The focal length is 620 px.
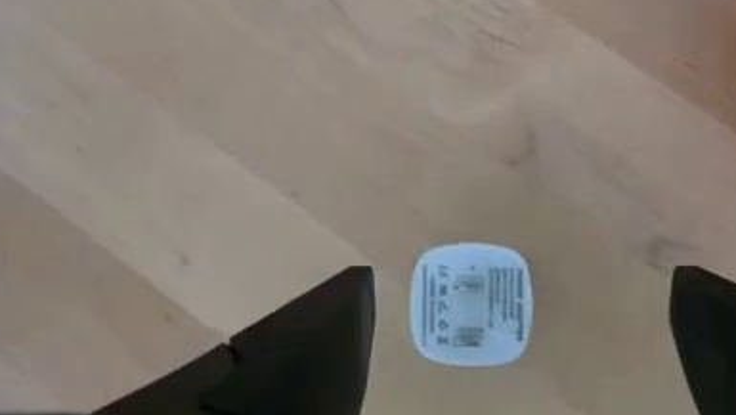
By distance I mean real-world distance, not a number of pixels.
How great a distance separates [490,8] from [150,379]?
0.153 m

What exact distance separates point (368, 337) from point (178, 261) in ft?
0.376

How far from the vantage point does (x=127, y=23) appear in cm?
20.8

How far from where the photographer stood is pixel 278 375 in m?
0.070

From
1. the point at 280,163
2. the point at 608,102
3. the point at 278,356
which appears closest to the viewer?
the point at 278,356

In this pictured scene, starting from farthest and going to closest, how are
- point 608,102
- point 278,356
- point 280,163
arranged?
point 280,163 → point 608,102 → point 278,356

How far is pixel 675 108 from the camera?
16.9cm

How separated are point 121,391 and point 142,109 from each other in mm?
87

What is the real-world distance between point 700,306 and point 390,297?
10.8 centimetres

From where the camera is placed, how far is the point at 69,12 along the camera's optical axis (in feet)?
0.695

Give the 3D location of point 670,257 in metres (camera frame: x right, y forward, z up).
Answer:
(0.087, 0.169, -0.015)

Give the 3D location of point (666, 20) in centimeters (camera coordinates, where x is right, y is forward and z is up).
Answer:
(8.8, 17.0, 5.5)

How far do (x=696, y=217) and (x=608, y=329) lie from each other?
0.041m

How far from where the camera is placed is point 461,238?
18.2 cm

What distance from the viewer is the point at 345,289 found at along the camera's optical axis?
0.096 meters

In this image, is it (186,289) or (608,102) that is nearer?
(608,102)

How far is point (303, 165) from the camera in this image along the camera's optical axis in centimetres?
19.4

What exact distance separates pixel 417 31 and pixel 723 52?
91 mm

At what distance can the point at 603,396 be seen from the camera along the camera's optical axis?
17.2 cm

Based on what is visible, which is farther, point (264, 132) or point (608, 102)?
point (264, 132)

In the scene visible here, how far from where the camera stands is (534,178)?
17.8cm

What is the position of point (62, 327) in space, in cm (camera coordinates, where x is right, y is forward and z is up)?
(-9.3, 21.0, -3.7)

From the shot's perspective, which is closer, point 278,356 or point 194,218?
point 278,356
